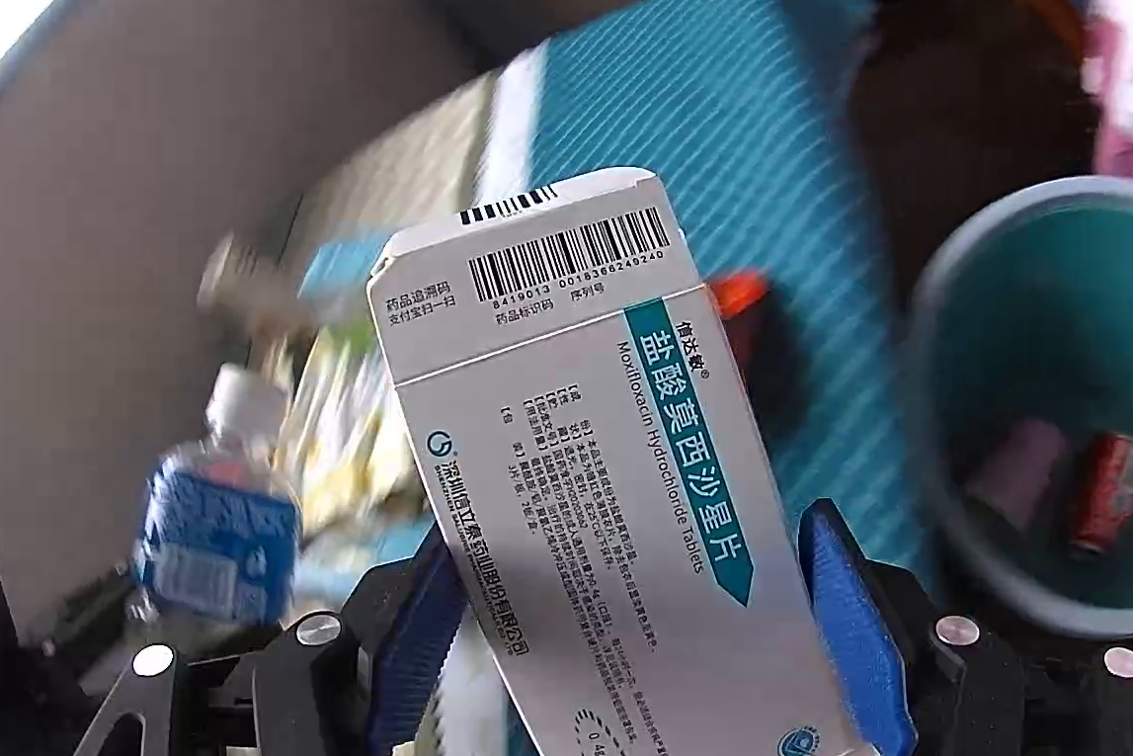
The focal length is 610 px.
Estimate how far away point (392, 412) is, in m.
0.317
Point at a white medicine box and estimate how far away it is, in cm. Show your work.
Location: (603, 513)
Edges: (458, 571), (767, 459)
Size in the image = √((767 − 458)² + (571 − 459)²) = 329 px
Actual size ≈ 6.0 cm
Distance from the camera = focal length × actual size / size in the image = 610 × 6.0 / 329 = 11.1 cm
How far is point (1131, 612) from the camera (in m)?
0.187
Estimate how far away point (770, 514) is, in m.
0.108
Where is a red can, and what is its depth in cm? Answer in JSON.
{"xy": [1111, 493], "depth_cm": 33.1}
